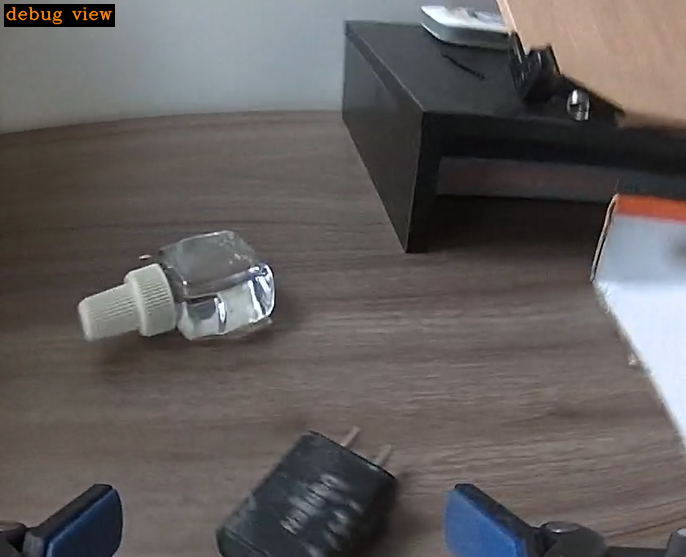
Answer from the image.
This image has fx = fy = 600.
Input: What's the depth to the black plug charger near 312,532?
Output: Roughly 15.0 cm.
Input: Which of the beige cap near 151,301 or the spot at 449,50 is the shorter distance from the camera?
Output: The beige cap near 151,301.
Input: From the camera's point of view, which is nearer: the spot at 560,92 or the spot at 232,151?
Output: The spot at 560,92 is nearer.
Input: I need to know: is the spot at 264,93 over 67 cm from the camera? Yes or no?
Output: No.
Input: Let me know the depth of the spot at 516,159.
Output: I'd estimate 33.8 cm.
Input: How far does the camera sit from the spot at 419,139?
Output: Maybe 26.3 cm.
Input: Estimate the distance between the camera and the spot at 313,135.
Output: Looks like 41.5 cm.
